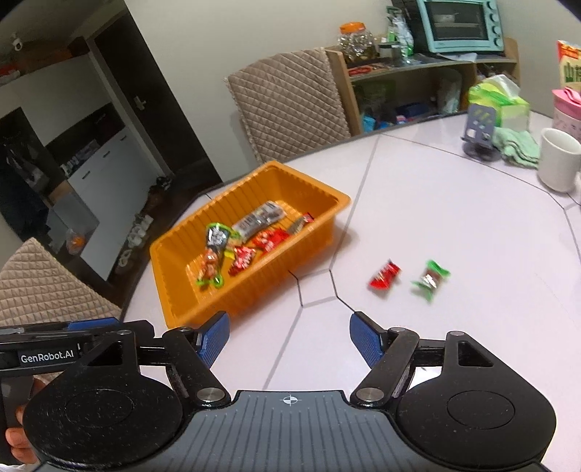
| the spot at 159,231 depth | 87 inches. |
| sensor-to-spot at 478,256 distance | 11 inches. |
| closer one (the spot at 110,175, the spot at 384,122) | The spot at 384,122. |
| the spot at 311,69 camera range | 36 inches. |
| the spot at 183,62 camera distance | 40 inches. |
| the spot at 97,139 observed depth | 81 inches. |
